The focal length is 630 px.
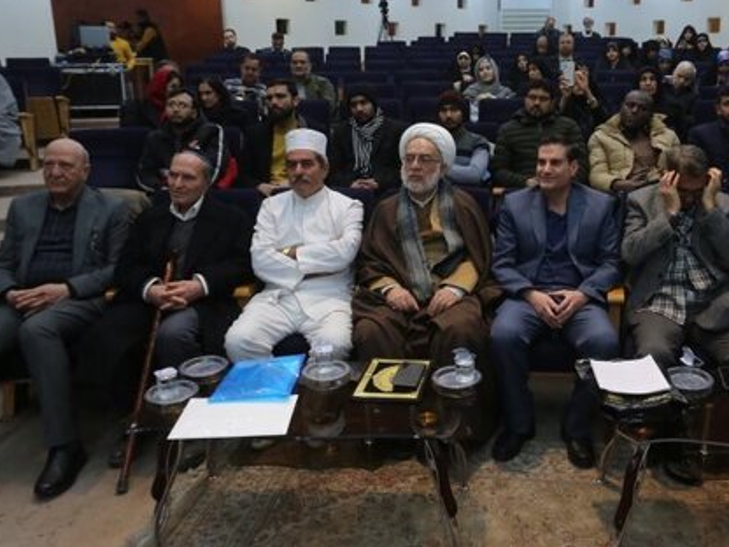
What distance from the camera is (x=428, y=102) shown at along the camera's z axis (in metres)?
4.94

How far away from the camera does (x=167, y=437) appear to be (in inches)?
73.6

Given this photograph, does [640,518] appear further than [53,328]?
No

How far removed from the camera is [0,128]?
555 cm

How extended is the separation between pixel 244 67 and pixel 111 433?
13.6 ft

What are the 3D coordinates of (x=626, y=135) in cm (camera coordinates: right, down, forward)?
(164, -86, 372)

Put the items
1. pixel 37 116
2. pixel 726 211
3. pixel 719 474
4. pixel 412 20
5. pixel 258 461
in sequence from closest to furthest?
pixel 719 474, pixel 258 461, pixel 726 211, pixel 37 116, pixel 412 20

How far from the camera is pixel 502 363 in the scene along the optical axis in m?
2.32

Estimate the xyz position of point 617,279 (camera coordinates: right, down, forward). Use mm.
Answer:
(1025, 27, 2430)

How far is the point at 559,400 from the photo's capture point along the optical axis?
2734mm

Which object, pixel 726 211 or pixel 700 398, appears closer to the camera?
pixel 700 398

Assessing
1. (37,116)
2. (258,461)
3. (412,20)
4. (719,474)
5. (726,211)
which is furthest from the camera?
(412,20)

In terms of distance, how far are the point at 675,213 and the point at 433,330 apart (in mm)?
1040

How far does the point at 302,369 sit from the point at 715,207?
5.39 feet

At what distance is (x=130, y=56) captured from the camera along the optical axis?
9.04 m

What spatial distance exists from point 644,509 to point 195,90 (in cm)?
458

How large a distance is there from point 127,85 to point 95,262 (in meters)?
6.01

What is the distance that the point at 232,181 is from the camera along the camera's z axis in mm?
4055

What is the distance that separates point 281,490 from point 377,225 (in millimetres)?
1120

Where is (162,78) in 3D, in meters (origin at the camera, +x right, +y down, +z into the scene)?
(-1.40, -1.39, 4.68)

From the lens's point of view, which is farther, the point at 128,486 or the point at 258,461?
the point at 128,486

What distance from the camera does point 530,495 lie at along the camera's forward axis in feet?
6.99

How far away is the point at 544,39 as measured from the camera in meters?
7.76
